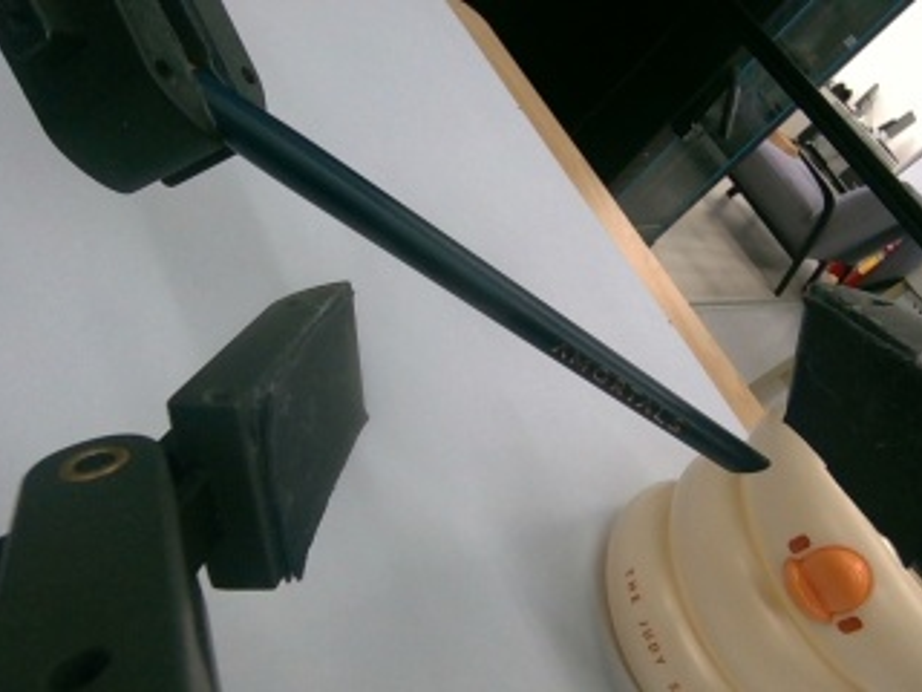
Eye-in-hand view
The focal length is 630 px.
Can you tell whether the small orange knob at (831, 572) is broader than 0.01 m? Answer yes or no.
yes
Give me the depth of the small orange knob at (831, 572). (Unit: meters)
0.162 m
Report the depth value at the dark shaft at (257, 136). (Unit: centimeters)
9.6 cm
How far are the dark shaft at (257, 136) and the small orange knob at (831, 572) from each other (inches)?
6.4 in
